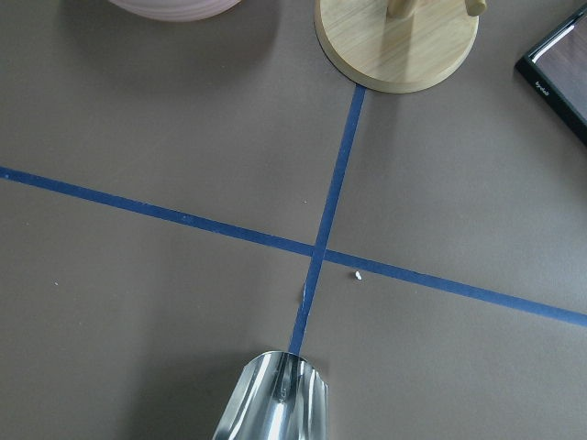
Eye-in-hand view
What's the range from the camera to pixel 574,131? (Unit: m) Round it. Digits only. 0.38
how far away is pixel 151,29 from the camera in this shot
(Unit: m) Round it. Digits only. 0.39
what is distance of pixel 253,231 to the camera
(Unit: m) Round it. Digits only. 0.38
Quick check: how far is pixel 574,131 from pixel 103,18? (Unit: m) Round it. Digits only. 0.45
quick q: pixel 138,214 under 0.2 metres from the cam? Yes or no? no
